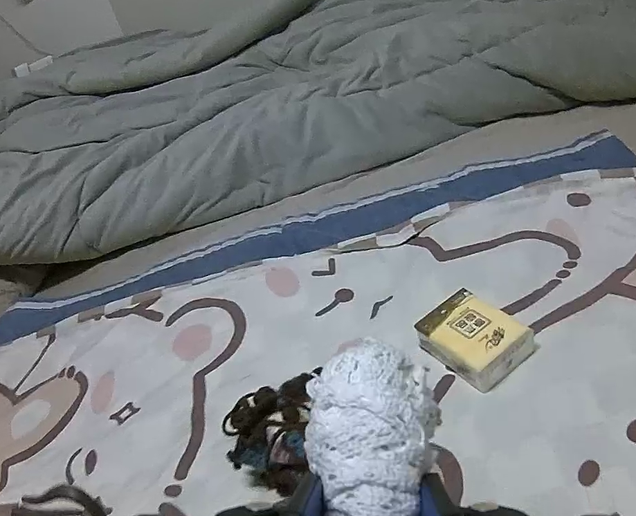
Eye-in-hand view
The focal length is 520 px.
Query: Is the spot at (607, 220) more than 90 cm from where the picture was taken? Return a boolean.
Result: false
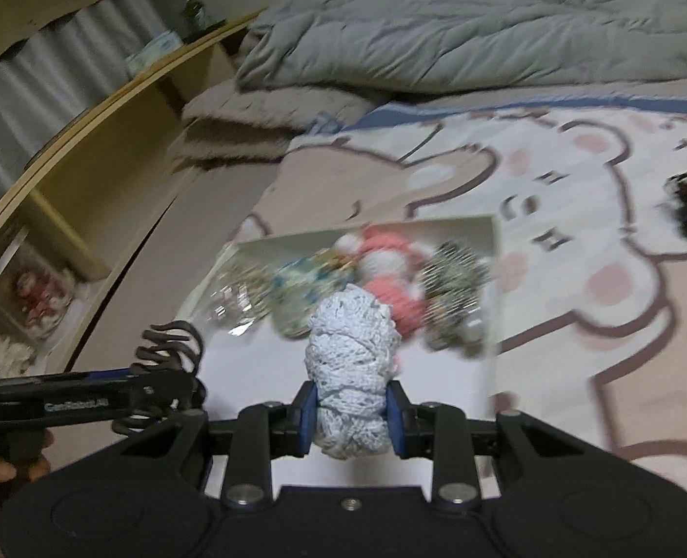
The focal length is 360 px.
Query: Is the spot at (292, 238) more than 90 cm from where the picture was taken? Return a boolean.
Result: false
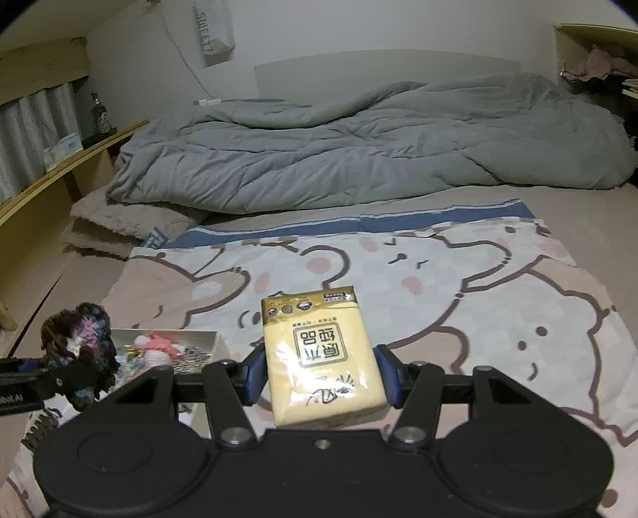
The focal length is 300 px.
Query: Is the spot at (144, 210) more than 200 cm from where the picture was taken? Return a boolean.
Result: false
